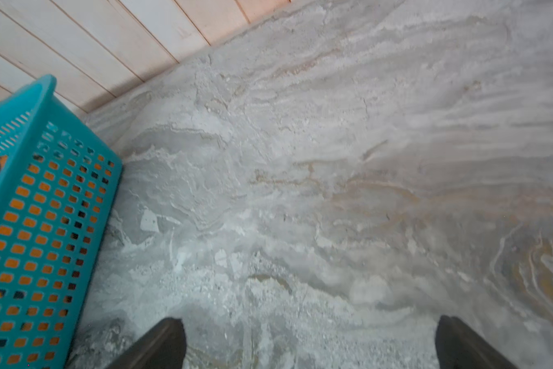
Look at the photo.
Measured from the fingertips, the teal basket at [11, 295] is 28.7 cm away.
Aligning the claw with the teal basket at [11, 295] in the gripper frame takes 25.3 cm left and 9.5 cm down.
